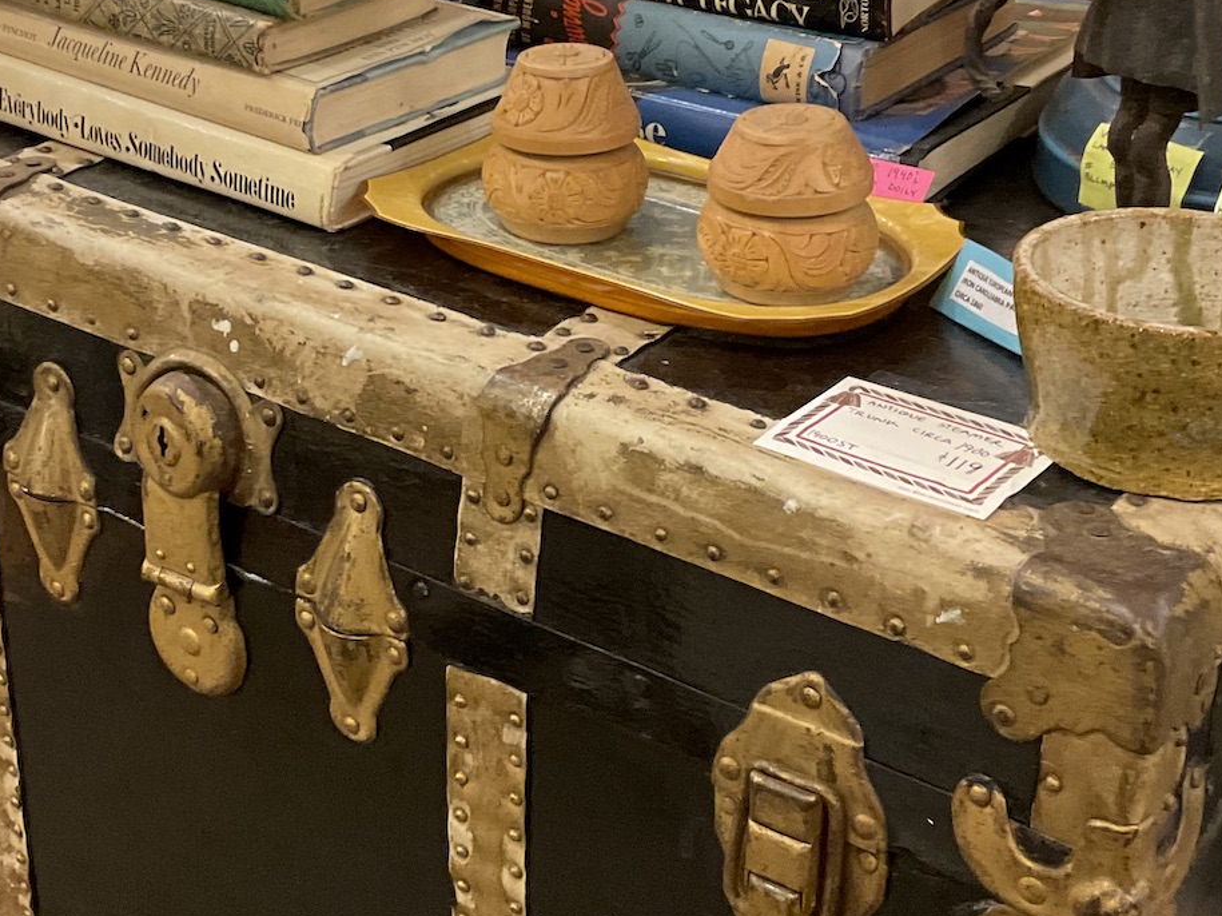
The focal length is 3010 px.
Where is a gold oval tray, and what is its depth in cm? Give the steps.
Pixel: (661, 247)
Edges: (367, 199), (928, 285)
Apparent size = sqrt((928 - 367)^2 + (285 - 199)^2) = 568 px
True size: about 25.4 cm
Depth = focal length * true size / apparent size = 3010 * 25.4 / 568 = 134.6 cm
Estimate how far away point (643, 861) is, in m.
1.30
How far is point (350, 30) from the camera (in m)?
1.41
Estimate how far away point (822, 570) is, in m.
1.19
